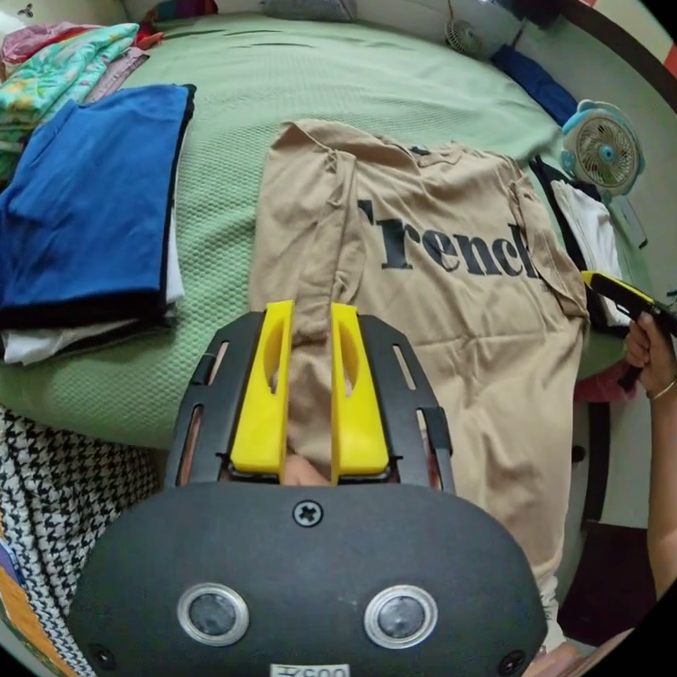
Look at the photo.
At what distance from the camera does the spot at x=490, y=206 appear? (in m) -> 0.342
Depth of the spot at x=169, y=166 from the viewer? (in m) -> 0.196
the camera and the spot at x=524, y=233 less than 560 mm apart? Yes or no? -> Yes
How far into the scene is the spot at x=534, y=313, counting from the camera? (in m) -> 0.308
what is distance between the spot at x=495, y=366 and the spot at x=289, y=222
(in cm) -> 29.9
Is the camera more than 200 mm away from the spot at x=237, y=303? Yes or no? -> Yes
